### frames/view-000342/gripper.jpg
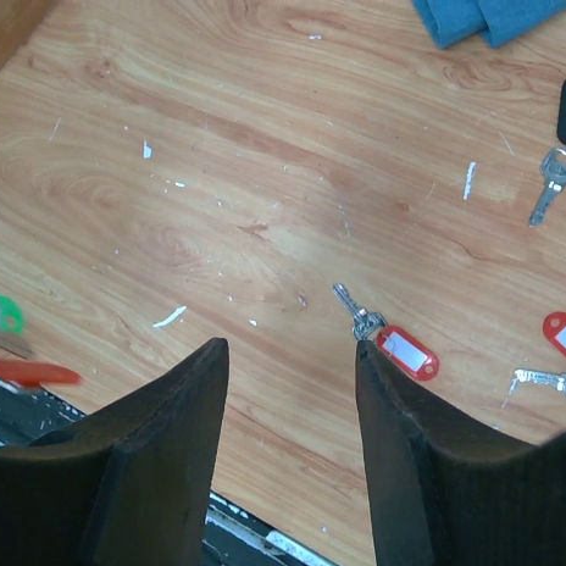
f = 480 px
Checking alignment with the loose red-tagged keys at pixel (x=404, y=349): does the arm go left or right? Right.
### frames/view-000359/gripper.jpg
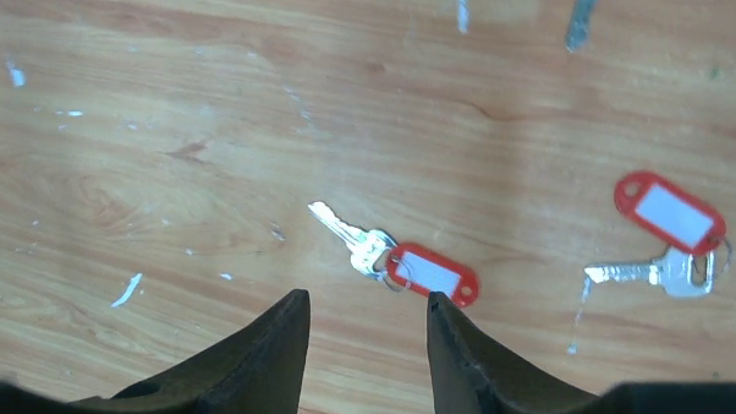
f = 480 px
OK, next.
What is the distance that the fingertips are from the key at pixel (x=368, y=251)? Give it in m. Roughly 0.10 metres.
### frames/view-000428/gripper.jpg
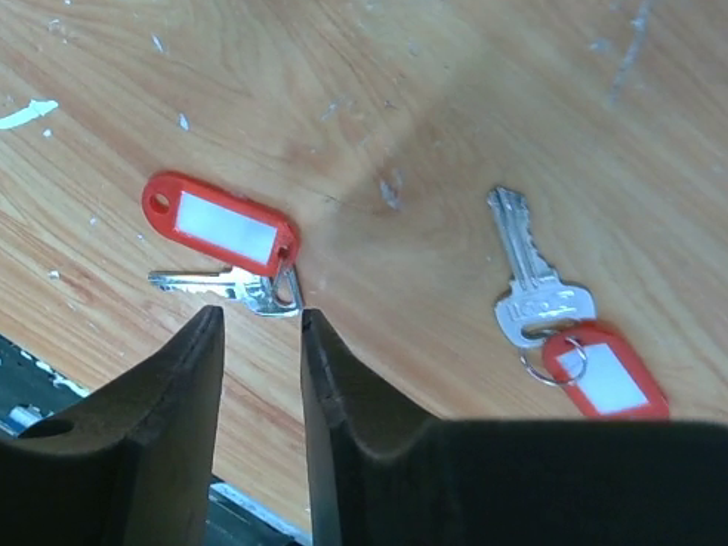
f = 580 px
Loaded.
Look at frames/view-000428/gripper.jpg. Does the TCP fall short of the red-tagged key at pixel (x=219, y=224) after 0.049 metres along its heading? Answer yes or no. No.
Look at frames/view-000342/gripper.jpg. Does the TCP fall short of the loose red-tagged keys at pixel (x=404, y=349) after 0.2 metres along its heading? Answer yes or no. No.
